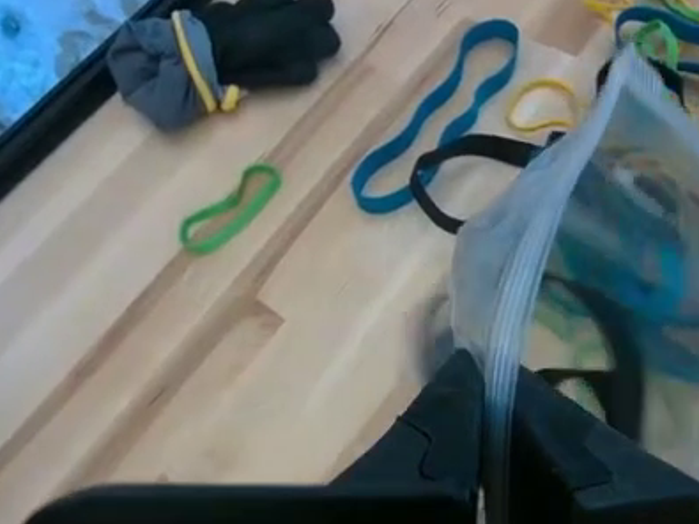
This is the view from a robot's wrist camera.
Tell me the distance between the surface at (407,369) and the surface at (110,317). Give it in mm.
182mm.
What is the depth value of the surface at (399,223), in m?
0.338m.
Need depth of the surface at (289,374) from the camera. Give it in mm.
312mm.
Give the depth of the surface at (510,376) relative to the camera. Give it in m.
0.087m.
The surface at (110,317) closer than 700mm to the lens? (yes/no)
Yes.
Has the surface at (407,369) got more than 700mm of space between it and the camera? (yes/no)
No.
